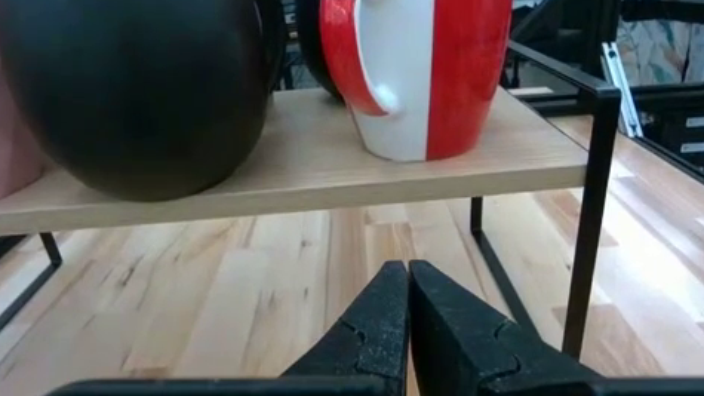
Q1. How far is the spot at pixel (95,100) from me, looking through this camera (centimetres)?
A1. Close to 17.5 cm.

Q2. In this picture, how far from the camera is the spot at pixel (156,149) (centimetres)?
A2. Looks like 19.0 cm.

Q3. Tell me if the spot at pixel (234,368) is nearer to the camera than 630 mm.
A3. Yes.

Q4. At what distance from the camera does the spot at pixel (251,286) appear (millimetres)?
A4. Roughly 438 mm from the viewpoint.

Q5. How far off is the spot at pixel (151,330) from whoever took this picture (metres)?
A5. Its depth is about 0.388 m.

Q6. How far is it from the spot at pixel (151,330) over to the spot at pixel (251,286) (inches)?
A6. Around 3.5 in, point to point.

